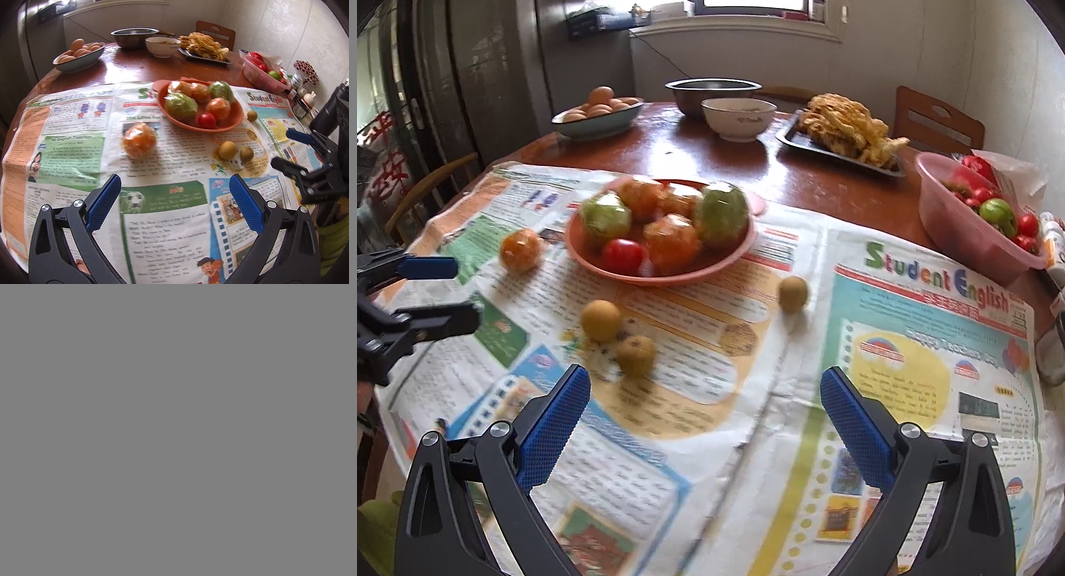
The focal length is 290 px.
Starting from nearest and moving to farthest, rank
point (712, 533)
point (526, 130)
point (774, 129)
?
point (712, 533), point (774, 129), point (526, 130)

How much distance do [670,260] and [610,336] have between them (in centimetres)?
6.5

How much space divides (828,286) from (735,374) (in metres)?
0.10

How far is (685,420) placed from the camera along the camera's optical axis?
5.63 inches

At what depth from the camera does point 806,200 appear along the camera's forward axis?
29.2 centimetres

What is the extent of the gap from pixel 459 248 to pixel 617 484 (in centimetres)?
32.3

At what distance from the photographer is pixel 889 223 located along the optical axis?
0.27m

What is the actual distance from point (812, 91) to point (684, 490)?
1.32 m

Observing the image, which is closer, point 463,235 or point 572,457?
point 572,457

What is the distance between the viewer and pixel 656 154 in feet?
1.25

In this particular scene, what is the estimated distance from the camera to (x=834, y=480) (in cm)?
11.7

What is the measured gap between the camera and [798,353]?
0.558ft

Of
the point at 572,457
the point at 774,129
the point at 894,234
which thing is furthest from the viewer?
the point at 774,129

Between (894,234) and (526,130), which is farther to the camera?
(526,130)

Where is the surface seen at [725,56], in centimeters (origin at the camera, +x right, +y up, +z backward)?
(6.6, 98.1, -93.6)

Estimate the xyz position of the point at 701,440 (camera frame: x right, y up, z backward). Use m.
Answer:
(-0.005, -0.080, -0.135)

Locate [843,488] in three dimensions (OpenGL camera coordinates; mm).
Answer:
(71, -105, -113)

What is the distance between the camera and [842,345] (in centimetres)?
17.2

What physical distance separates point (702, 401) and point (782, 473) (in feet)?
0.20

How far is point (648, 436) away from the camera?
13.6cm

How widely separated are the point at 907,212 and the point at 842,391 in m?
0.31

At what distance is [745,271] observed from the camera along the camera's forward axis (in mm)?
217

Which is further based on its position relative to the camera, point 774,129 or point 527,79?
point 527,79
